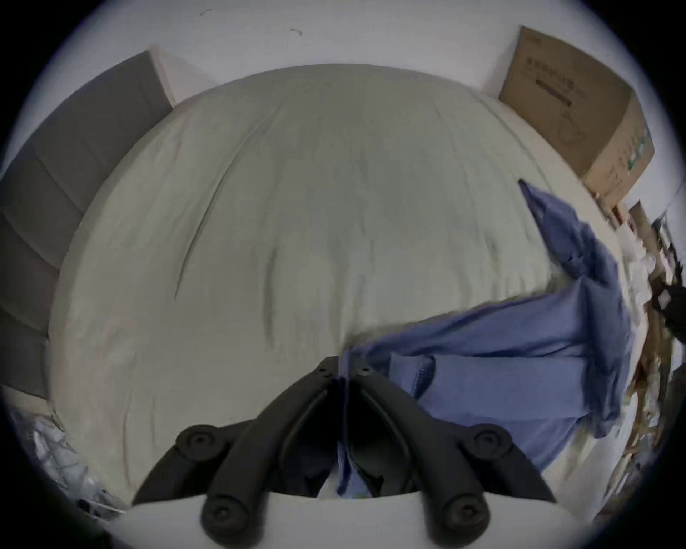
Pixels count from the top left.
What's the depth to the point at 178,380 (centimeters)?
approx. 10.0 centimeters
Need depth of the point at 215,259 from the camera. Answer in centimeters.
approx. 13.9 centimeters
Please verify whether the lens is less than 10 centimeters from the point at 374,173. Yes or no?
no
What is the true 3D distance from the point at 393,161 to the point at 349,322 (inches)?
approx. 6.7 inches
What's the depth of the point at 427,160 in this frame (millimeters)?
approx. 192 millimeters
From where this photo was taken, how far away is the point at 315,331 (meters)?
approx. 0.121 meters
